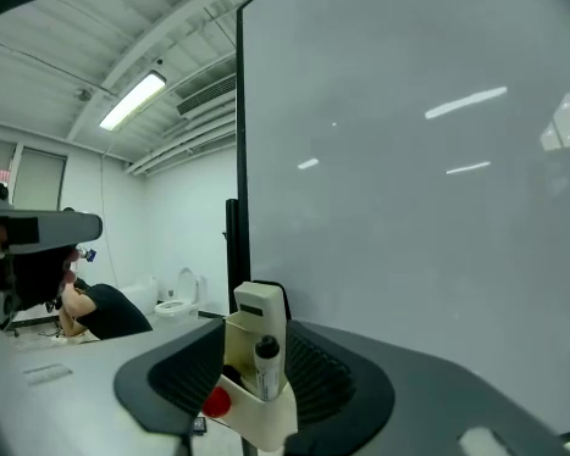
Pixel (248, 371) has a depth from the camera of 19.2 cm.
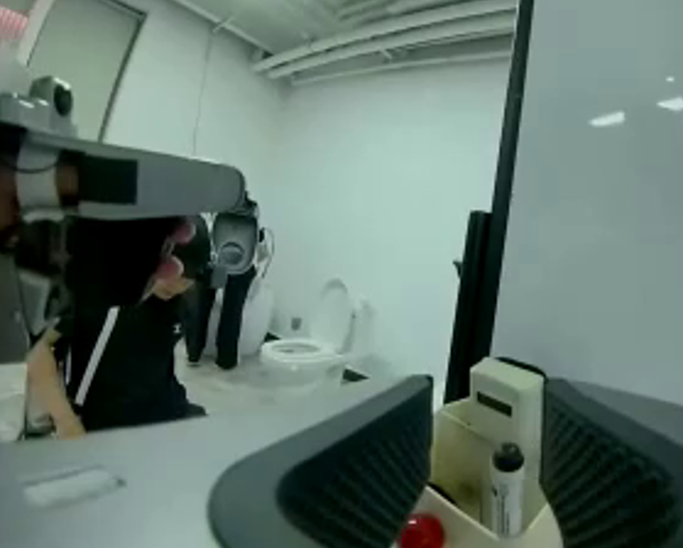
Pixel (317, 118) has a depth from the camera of 377.5 cm.
